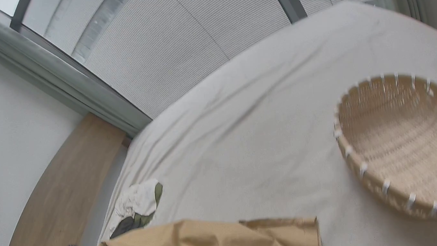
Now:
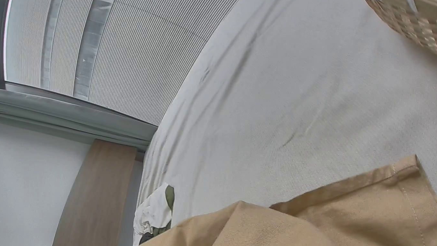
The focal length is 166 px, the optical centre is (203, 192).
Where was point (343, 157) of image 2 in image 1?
[283, 206]
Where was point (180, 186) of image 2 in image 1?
[169, 186]
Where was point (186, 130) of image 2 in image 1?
[184, 141]
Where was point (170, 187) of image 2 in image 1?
[160, 184]
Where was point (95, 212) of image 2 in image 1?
[73, 183]
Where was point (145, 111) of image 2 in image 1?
[142, 99]
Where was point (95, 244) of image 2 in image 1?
[67, 214]
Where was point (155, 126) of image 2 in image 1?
[148, 118]
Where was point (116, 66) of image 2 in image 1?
[134, 52]
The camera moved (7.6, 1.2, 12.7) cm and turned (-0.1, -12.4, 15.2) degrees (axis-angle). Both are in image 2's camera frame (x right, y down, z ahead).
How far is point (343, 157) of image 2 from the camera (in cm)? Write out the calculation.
Same point in image 1: (283, 206)
Lens distortion: too large to triangulate
Depth ~ 12.9 cm
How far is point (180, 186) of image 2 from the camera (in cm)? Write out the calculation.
Same point in image 1: (169, 186)
Lens distortion: small
Corrected for the turn = (169, 186) rotated by (0.1, 12.4, -15.2) degrees = (205, 190)
Parallax in x = 205 - 180 = 25 px
Pixels from centre = 205 - 203 = 2 px
Depth = (focal length * move right - pixels from centre * move ahead) / parallax = (166 * 7.6 - 2 * 12.7) / 25 = (1261.6 - 25.4) / 25 = 1236.2 / 25 = 49.4 cm
